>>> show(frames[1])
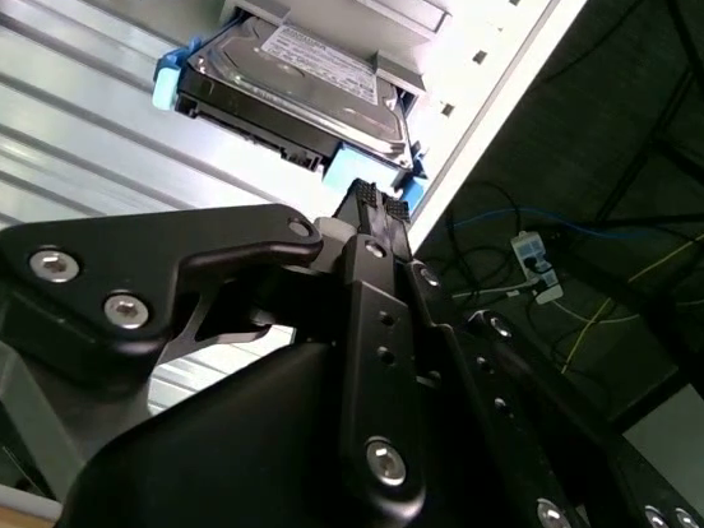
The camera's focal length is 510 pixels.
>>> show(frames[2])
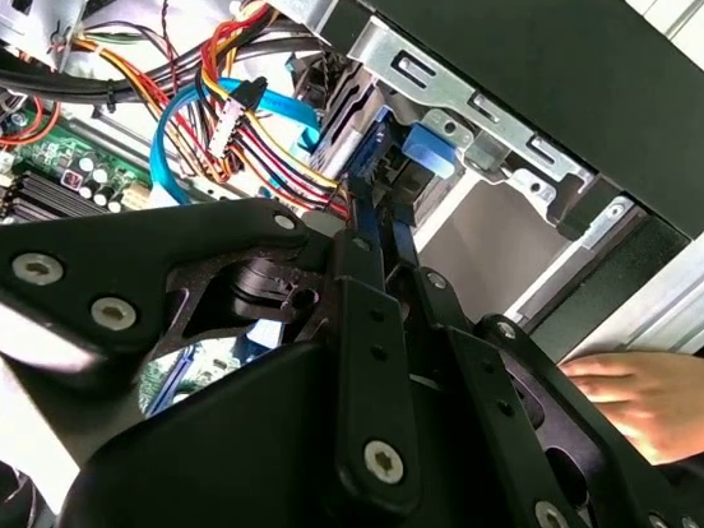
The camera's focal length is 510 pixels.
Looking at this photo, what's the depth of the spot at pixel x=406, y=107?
roughly 15.9 cm
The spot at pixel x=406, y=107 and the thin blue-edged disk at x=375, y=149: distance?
roughly 1.6 cm
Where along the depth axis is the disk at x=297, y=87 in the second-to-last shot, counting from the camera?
roughly 21.2 cm
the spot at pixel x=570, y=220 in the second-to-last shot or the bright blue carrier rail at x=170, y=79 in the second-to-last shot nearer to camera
the bright blue carrier rail at x=170, y=79 in the second-to-last shot
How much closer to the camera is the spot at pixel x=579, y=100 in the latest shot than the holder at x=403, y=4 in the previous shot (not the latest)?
16.0 cm
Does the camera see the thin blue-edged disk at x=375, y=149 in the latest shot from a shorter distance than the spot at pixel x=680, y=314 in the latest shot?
yep
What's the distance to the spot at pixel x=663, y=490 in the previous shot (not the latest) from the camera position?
roughly 9.0 cm
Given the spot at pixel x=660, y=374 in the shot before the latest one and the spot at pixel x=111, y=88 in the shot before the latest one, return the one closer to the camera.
the spot at pixel x=111, y=88 in the shot before the latest one
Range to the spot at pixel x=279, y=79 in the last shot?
roughly 29.4 cm
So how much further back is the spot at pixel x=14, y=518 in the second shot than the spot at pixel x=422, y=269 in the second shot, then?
roughly 20.4 cm
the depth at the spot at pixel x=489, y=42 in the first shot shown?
roughly 32.5 cm
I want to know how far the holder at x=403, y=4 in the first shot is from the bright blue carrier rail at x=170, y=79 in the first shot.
roughly 17.6 cm
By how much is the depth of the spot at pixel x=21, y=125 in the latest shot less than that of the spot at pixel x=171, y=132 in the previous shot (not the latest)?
7.5 cm
